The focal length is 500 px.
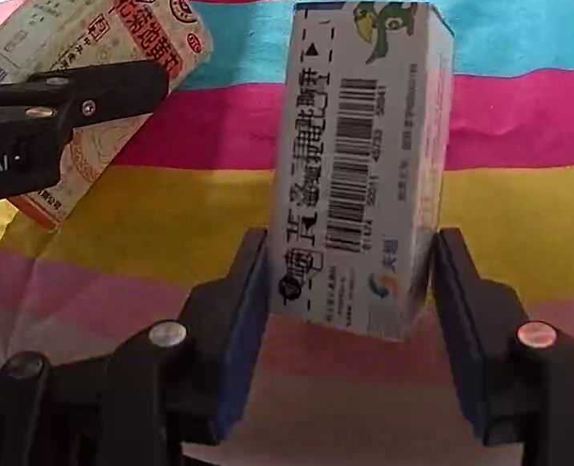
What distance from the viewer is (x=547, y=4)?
0.162 meters

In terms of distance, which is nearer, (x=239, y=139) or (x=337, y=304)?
(x=337, y=304)

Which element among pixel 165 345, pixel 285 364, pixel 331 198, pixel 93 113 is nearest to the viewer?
pixel 165 345

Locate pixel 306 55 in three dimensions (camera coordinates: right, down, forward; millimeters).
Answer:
(4, -37, 100)

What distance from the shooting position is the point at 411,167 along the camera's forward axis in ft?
0.307

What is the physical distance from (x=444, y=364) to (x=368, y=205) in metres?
0.046

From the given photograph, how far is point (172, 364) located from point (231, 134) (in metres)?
0.111

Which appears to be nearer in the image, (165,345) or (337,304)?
(165,345)

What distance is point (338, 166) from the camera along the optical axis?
3.94 inches

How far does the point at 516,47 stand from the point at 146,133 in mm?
144

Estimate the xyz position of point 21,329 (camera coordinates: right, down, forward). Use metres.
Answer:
(-0.093, 0.038, 0.155)

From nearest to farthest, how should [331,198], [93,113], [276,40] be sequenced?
[331,198]
[93,113]
[276,40]

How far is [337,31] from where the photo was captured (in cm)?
9.6

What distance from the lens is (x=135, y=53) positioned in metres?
0.162

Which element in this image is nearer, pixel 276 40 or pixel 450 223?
pixel 450 223

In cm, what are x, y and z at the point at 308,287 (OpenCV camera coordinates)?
(0.4, 1.2, 10.7)

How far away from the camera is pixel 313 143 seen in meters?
0.102

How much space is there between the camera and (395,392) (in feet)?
0.373

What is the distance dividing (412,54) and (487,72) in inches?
3.15

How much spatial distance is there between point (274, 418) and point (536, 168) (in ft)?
0.328

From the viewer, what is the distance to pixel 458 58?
161 mm

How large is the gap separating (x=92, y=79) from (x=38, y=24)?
30mm

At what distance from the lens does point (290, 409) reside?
119 mm
